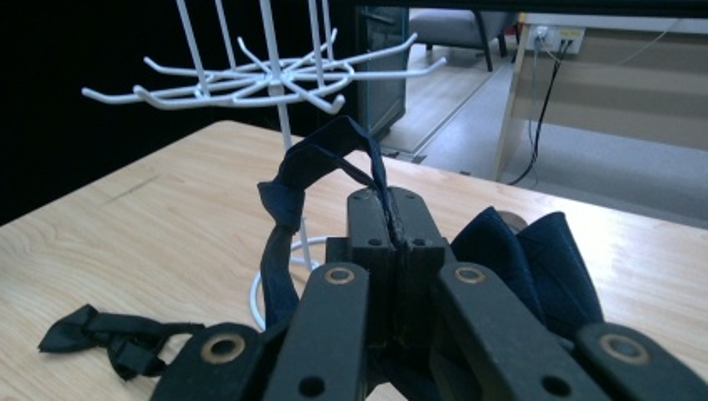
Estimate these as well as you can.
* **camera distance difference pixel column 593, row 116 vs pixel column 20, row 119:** 51.5 cm
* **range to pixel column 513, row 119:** 149.9 cm
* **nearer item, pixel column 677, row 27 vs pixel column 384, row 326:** pixel column 384, row 326
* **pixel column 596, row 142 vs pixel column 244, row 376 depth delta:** 183.0 cm
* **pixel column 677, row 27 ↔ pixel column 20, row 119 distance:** 169.3 cm
